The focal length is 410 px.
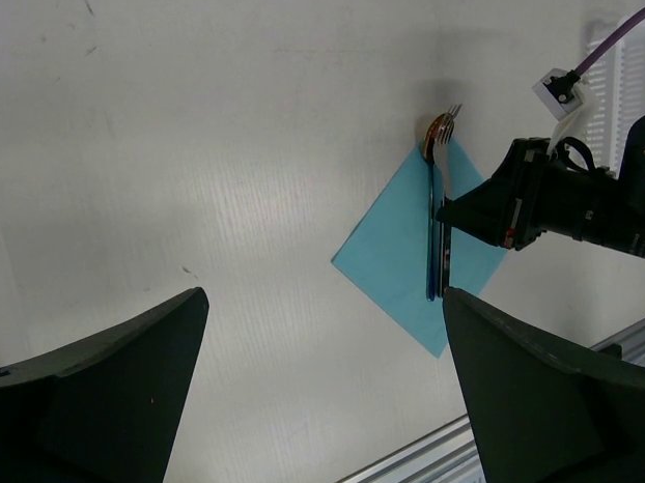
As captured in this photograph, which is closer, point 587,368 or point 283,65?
point 587,368

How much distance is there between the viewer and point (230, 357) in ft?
1.197

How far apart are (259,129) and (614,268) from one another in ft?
2.036

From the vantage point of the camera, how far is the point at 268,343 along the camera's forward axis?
0.380m

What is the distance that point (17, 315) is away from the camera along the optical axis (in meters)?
0.288

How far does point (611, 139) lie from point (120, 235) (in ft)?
2.158

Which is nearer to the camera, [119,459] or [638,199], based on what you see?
[119,459]

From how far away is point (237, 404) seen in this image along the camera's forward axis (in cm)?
37.4

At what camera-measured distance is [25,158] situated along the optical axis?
11.04 inches

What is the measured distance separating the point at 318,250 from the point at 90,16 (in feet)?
0.832

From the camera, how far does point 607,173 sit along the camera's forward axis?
12.74 inches

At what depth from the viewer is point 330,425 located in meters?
0.425

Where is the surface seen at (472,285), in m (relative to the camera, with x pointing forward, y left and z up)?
(0.498, -0.185, -0.054)

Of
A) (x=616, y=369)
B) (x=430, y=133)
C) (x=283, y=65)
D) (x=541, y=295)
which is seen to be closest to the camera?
(x=616, y=369)

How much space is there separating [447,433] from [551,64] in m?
0.490

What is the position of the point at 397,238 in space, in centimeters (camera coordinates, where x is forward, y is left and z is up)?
(43.5, -8.1, 0.3)

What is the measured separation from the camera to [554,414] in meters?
0.076

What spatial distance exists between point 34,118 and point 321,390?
1.102 ft

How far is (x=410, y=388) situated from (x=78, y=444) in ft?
1.455

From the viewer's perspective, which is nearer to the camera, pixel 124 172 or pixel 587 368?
pixel 587 368

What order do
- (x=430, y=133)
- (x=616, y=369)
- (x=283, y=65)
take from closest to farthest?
1. (x=616, y=369)
2. (x=283, y=65)
3. (x=430, y=133)

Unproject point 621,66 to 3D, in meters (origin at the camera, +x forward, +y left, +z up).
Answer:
(0.567, -0.422, 0.246)

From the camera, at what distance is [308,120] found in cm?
37.3
